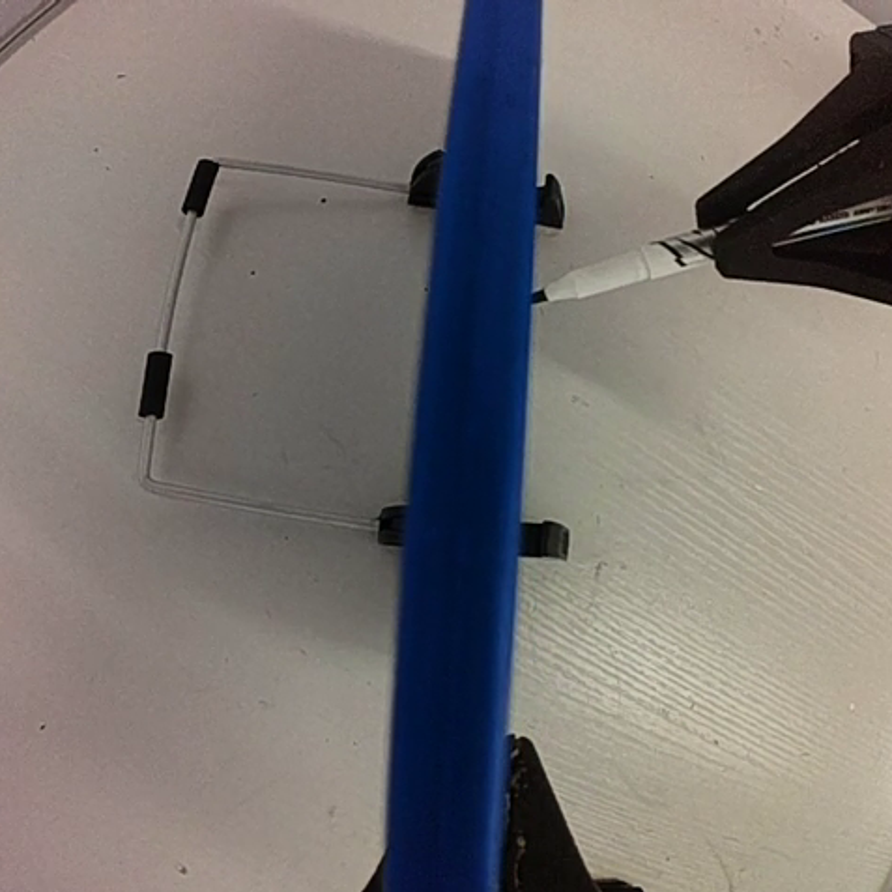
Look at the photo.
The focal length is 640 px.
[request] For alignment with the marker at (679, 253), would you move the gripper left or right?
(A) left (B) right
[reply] B
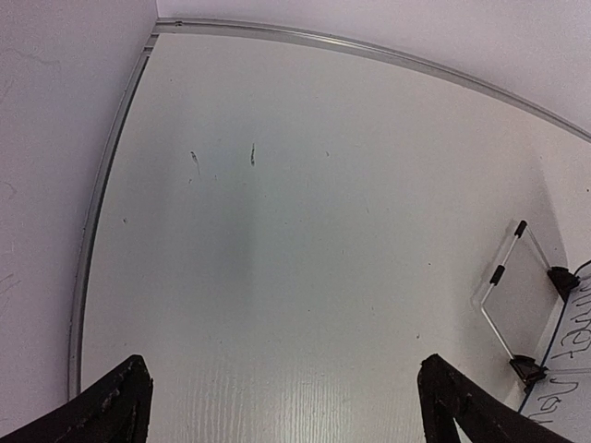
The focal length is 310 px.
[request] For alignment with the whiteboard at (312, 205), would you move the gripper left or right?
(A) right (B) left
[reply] A
